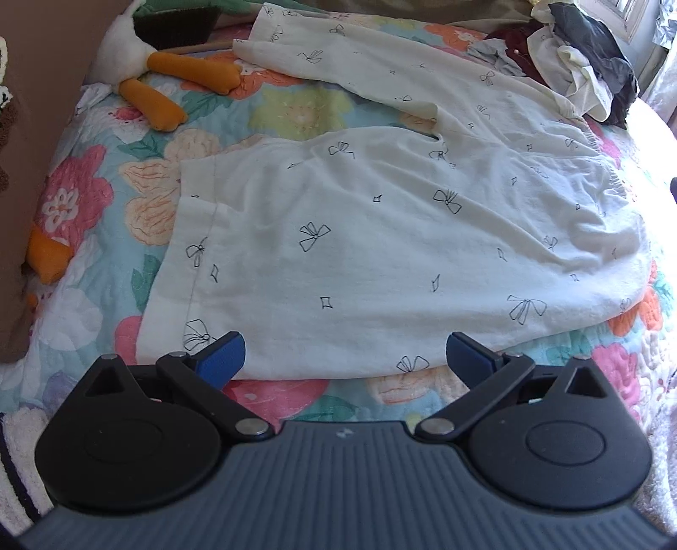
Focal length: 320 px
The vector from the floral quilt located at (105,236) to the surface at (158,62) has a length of 29 centimeters.
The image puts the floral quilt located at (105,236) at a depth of 22 centimeters.
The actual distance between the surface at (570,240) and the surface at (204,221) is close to 39 centimeters.
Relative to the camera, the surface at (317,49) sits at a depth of 40 centimeters.
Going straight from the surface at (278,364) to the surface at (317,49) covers 44 centimeters.
